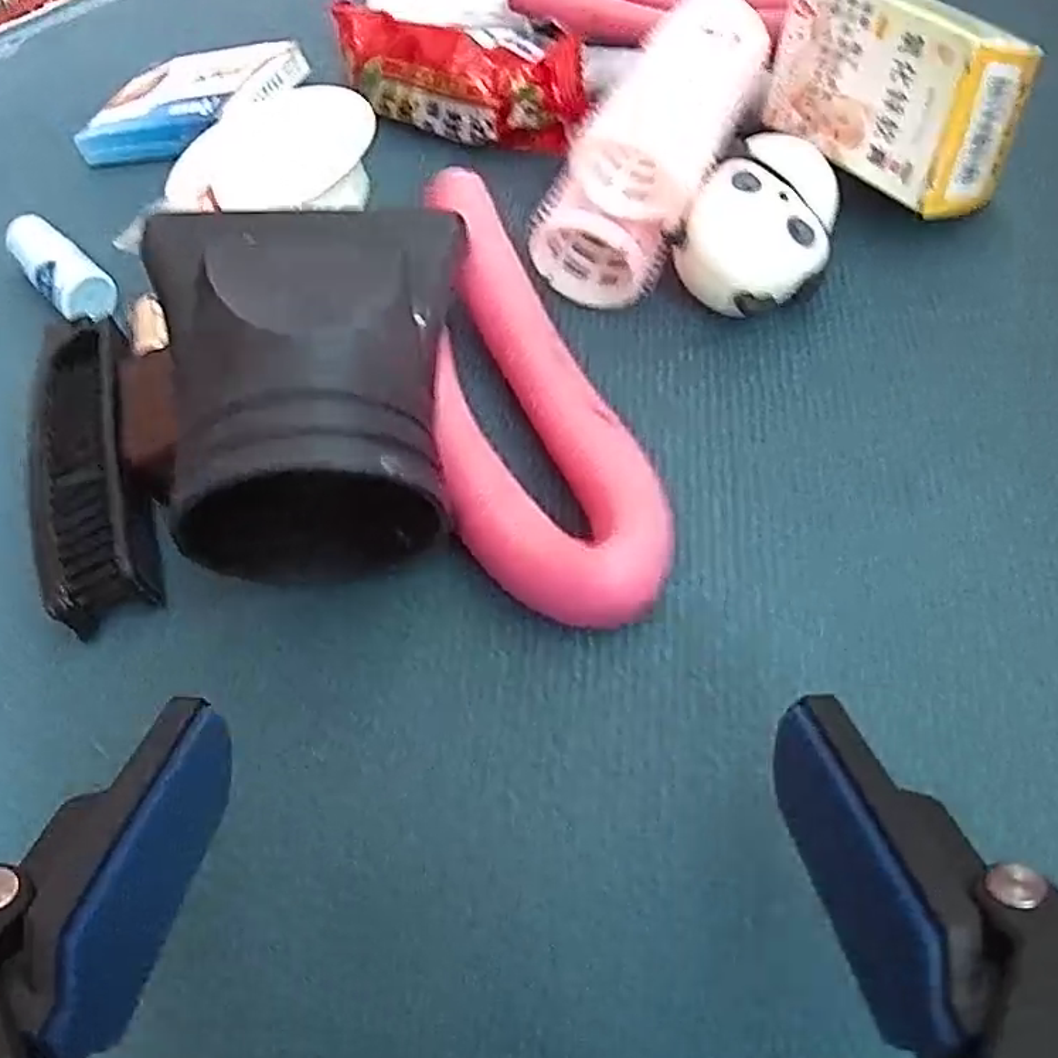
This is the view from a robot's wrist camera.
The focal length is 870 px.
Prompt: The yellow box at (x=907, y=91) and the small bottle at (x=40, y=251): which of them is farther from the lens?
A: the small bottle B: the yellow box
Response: A

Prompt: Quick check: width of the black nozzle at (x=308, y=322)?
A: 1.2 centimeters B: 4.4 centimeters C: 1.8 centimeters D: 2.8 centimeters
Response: B

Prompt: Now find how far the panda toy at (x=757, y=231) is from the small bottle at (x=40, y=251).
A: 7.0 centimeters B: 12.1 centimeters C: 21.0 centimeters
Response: C

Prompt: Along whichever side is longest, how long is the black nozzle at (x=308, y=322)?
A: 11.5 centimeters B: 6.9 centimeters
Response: B

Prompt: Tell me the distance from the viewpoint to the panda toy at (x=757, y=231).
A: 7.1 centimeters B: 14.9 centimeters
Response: B

